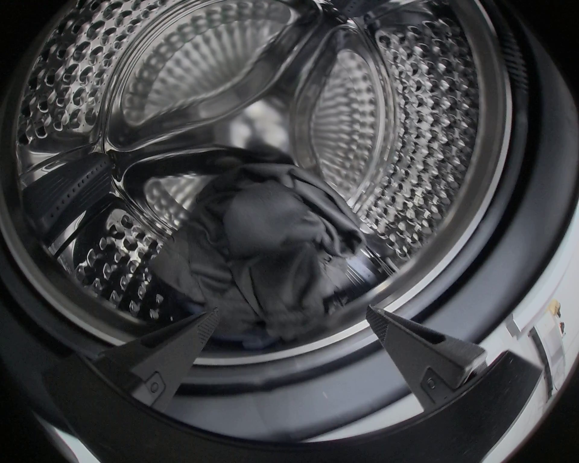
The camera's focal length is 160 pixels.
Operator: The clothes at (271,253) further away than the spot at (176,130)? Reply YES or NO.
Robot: NO
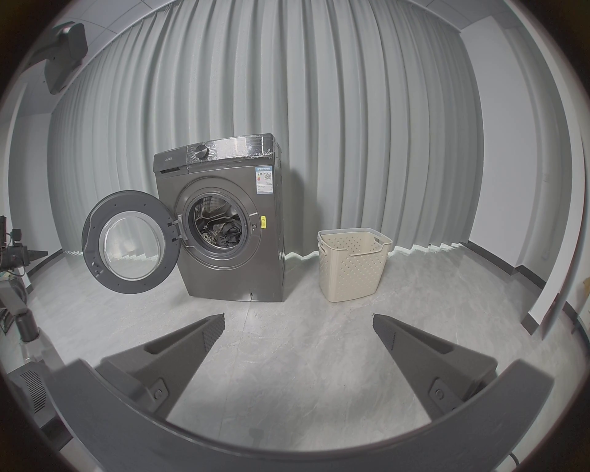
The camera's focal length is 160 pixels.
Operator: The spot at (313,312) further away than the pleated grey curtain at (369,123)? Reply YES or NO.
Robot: NO
